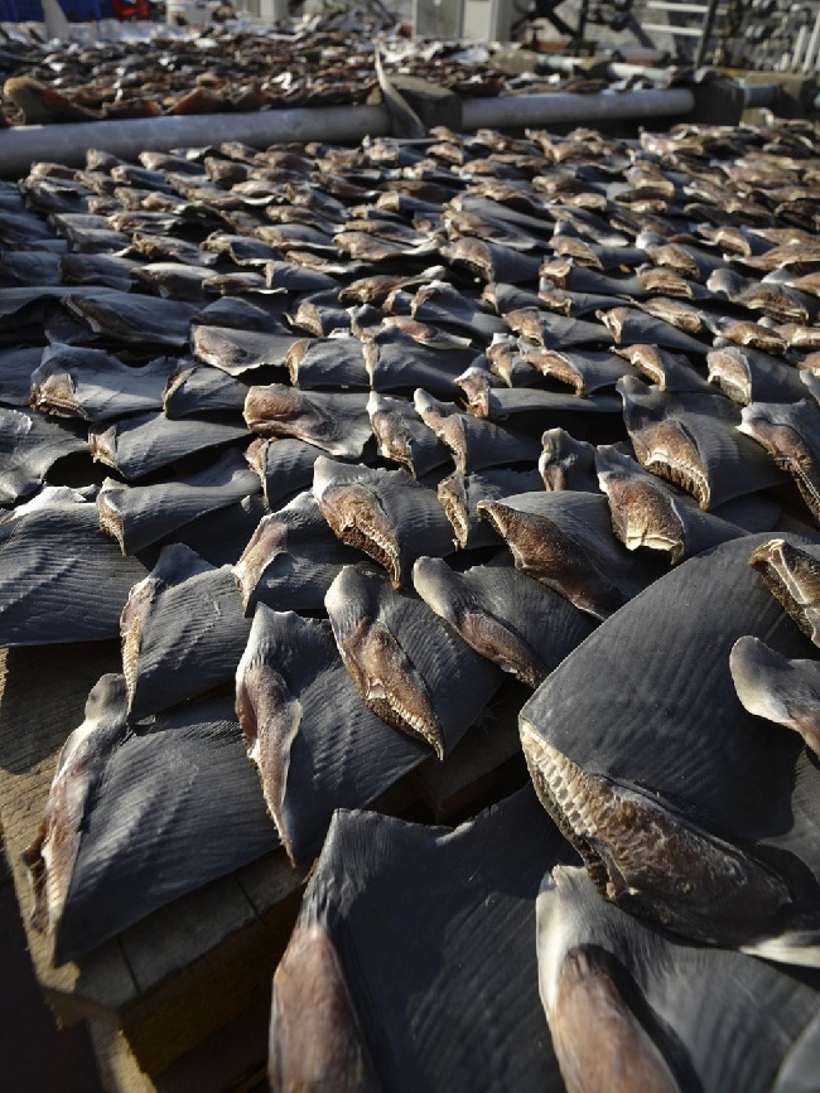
z offset the metal pipe at column 573, row 107 from pixel column 289, row 422 = 102.7 in
the dark gray fin at column 145, row 815 distance to camera = 29.9 in
pixel column 104, row 883 depth from viewpoint = 28.2 in
